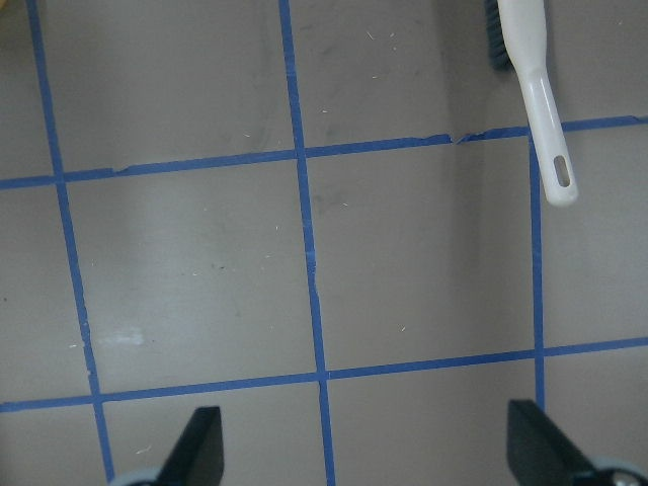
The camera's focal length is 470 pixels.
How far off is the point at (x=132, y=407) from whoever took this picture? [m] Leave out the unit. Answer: 0.512
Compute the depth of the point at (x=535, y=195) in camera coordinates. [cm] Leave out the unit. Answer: 48.7
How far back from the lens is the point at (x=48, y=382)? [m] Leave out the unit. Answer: 0.505
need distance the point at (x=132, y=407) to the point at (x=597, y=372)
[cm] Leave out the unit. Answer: 51.3
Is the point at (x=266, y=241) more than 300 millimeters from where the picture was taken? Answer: Yep.
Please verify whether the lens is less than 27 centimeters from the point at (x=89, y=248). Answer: Nope.
